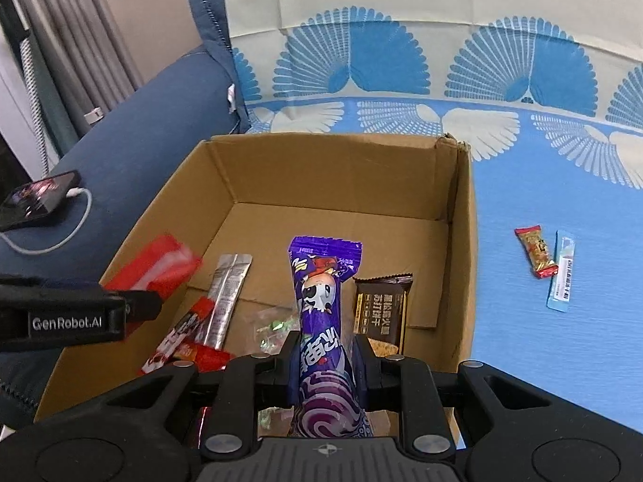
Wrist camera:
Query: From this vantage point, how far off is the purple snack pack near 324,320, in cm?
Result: Close to 13.0 cm.
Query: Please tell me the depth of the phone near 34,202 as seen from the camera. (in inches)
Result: Roughly 12.1 in from the viewpoint.
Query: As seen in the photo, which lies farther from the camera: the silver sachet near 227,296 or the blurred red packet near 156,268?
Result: It would be the silver sachet.
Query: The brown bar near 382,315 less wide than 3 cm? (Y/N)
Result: N.
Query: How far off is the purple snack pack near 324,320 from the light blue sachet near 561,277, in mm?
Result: Just about 314 mm.
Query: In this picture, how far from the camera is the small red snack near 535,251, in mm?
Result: 340 mm, roughly.
